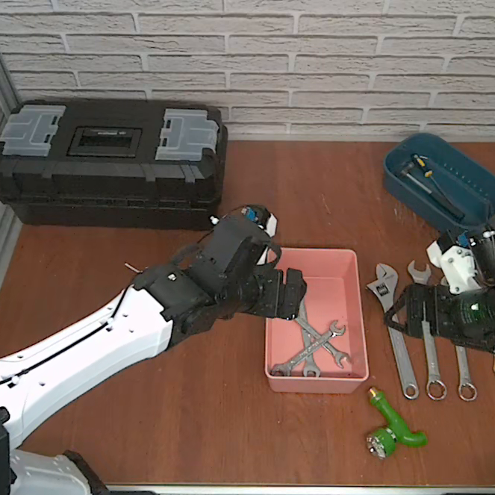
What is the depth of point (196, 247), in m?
0.634
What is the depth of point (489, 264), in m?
0.610
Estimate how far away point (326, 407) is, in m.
0.859
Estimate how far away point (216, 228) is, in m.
0.620
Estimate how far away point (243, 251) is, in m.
0.608
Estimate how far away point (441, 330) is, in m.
0.656
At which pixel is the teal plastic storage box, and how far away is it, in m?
(461, 198), 1.142 m
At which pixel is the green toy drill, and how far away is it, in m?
(381, 443), 0.792 m
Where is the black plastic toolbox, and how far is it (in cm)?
(169, 163), 93.0 cm
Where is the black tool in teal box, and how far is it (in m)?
(416, 167), 1.170 m
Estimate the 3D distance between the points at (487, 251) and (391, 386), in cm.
36.9
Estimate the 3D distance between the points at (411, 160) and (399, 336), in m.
0.417
